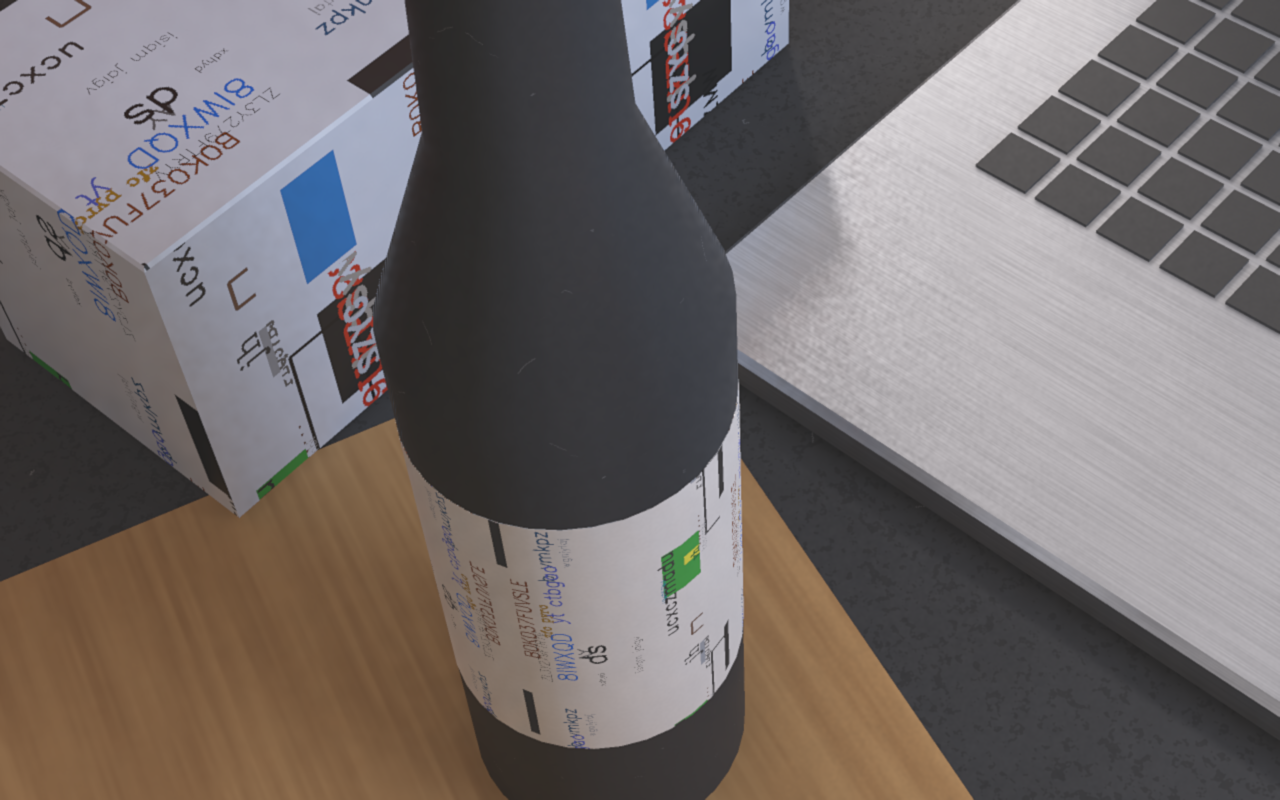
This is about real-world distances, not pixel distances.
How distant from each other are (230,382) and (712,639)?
5.37 inches

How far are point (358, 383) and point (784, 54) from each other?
0.561 feet

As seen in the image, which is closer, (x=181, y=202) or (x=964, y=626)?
(x=181, y=202)

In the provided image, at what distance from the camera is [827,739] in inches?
16.08

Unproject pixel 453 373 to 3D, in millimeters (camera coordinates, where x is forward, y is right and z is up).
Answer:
(287, -29, 4)

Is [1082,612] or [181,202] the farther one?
[1082,612]

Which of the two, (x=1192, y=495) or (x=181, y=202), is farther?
(x=1192, y=495)

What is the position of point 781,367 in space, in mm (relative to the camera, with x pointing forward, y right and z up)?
(459, 35, 8)

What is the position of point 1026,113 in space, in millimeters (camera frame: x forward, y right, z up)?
(511, 106, 78)

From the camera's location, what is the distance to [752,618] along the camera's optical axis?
42.9 centimetres

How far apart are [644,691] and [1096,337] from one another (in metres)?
0.170

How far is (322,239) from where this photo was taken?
425mm

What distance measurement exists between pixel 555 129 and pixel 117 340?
7.96 inches

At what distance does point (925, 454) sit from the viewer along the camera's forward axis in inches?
17.34

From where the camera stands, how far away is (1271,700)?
1.299 feet

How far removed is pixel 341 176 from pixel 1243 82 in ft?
0.833

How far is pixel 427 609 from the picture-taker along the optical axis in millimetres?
435

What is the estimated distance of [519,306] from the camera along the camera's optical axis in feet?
0.907

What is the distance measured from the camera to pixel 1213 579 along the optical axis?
415 mm

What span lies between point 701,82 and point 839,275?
0.262ft

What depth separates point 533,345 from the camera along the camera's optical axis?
280 millimetres
